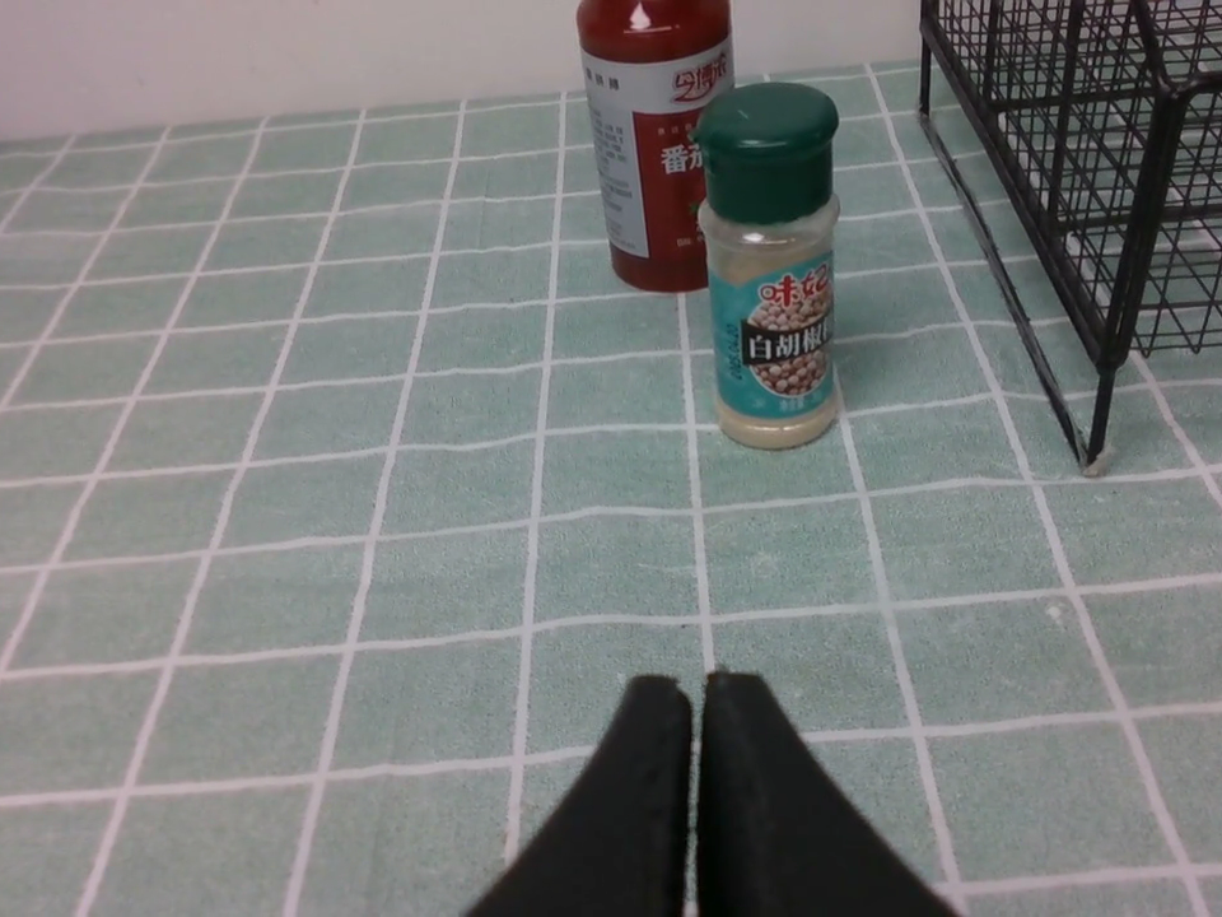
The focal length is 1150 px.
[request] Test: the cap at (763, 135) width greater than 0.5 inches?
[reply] yep
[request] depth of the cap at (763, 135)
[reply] around 11.4 inches
